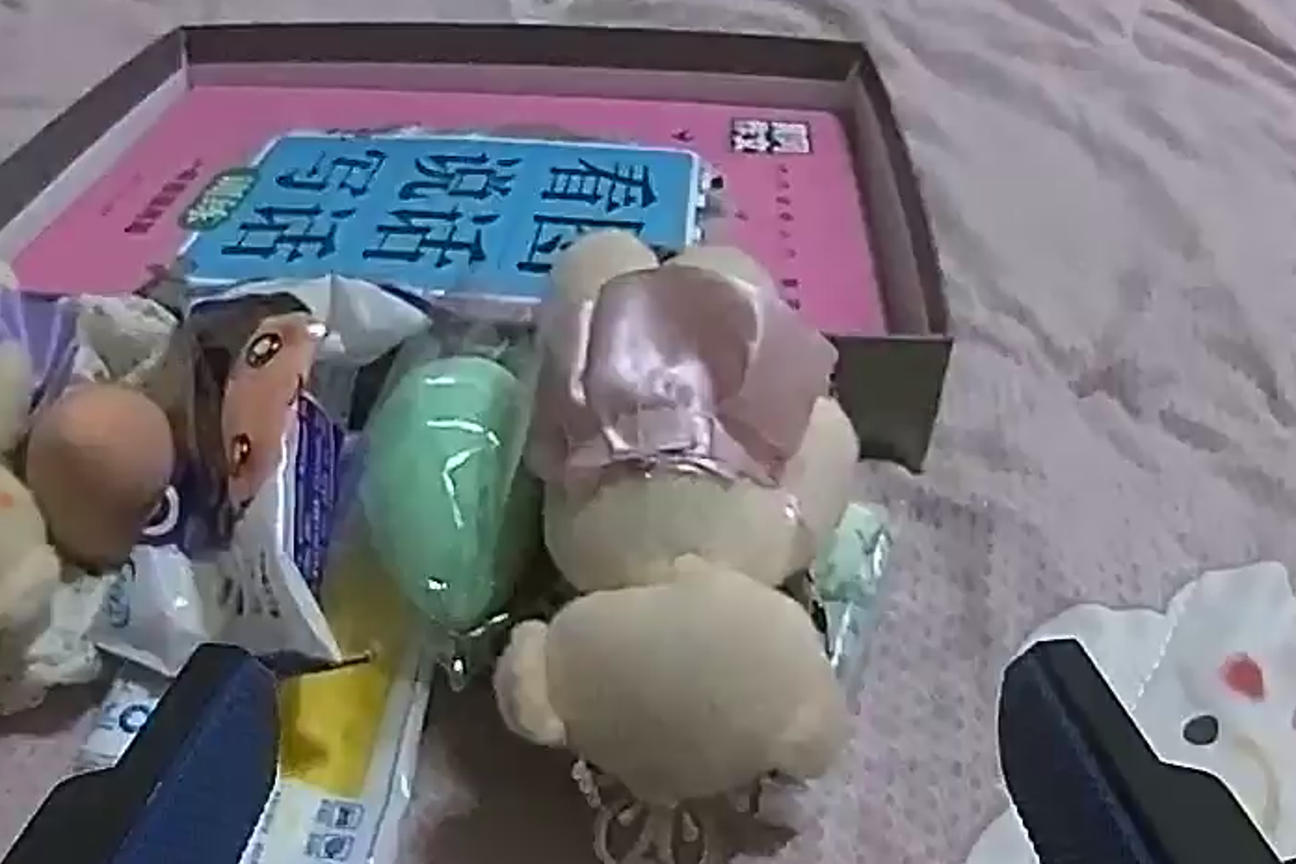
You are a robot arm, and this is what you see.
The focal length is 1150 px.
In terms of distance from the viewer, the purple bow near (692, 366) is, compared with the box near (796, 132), closer.
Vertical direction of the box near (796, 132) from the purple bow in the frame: up
